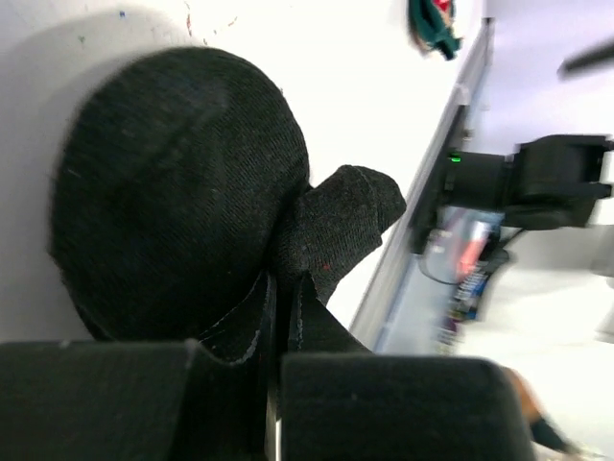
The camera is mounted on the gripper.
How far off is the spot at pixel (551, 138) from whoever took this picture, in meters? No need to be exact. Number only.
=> 0.35
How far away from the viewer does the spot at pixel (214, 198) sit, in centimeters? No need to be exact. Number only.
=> 11
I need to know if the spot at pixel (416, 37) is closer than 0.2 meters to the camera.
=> No.
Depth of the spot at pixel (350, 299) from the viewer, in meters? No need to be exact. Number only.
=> 0.27
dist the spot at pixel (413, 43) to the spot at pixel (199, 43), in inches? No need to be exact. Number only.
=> 9
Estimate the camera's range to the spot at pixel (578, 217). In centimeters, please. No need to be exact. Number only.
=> 35
